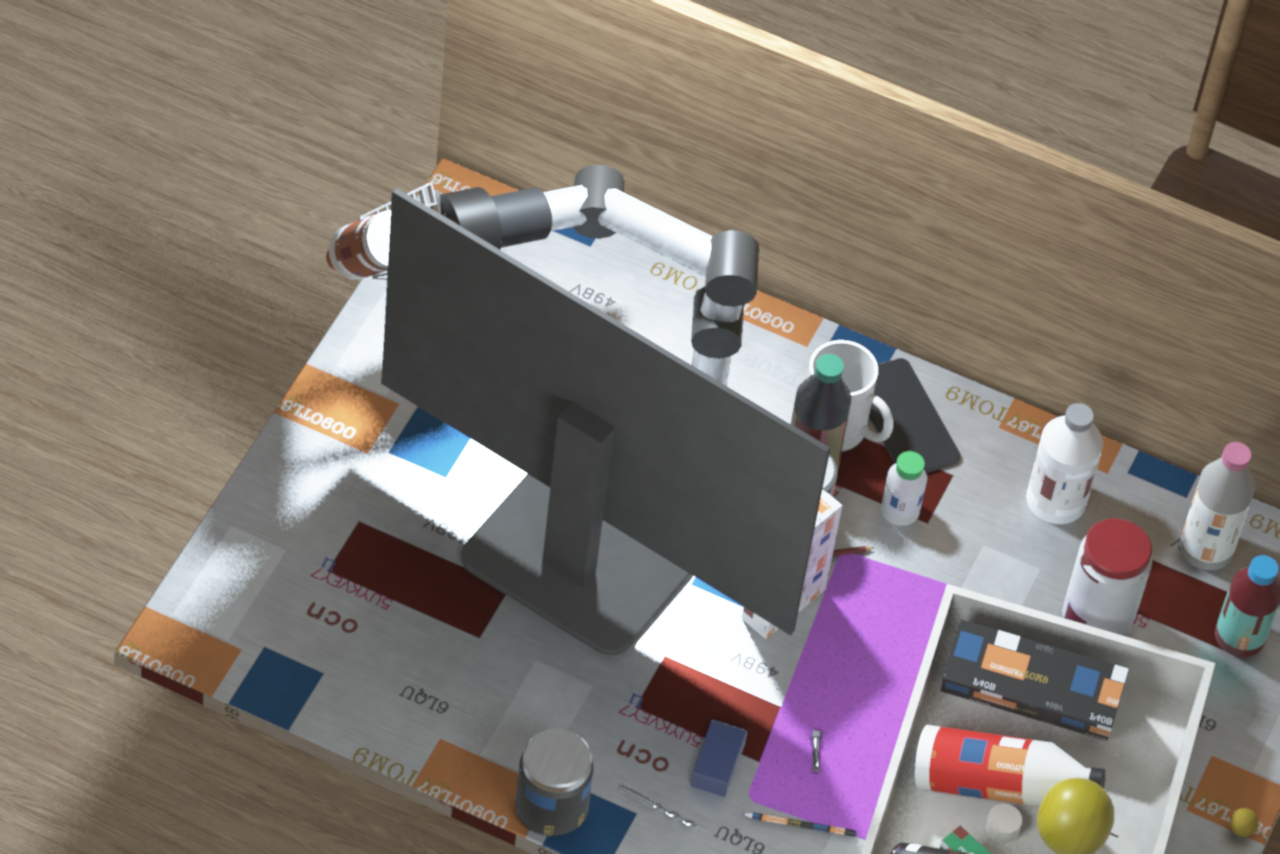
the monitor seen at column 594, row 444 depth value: 4.61m.
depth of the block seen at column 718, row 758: 4.68m.
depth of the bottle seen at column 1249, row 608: 4.77m.
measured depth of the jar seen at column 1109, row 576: 4.73m.
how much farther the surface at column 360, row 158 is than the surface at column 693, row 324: 1.54m.
